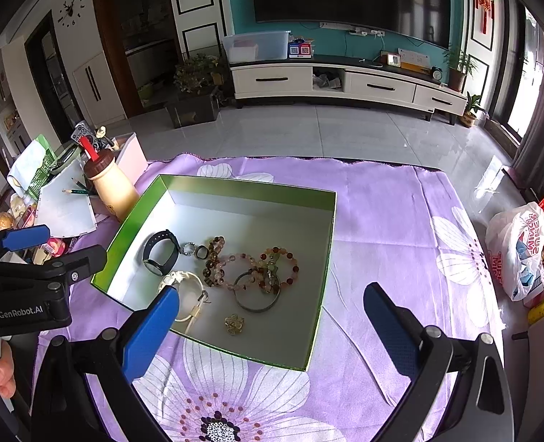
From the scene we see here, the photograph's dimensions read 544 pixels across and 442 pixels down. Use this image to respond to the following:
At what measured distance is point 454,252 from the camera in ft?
0.882

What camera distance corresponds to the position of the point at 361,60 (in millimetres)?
1354

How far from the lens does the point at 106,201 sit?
31.6 centimetres

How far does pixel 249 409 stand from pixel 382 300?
8.24 inches

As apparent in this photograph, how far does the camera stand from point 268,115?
154.4cm

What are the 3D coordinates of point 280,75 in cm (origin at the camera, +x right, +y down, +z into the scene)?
(6.2, -107.4, 139.0)

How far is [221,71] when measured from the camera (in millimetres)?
1473

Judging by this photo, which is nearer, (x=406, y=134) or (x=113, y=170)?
(x=113, y=170)

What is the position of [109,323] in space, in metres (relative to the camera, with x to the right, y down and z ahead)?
(-0.246, 0.154, 0.243)

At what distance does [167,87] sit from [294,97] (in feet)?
7.184

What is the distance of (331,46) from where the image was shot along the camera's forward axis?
1375 millimetres

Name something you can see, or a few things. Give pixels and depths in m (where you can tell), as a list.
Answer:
- plastic bag (522, 247)
- metal bangle (257, 294)
- black watch (160, 256): 0.312 m
- green box (325, 255)
- purple flowered cloth (384, 219): 0.326 m
- cream watch (189, 293): 0.272 m

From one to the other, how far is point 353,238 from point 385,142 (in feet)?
4.097

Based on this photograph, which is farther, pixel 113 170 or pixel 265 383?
pixel 113 170

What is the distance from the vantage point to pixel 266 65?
1333 mm

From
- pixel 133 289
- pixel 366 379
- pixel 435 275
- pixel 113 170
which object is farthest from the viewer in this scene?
pixel 113 170

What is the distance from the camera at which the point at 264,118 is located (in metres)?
1.518

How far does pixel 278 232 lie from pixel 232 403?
0.240 m
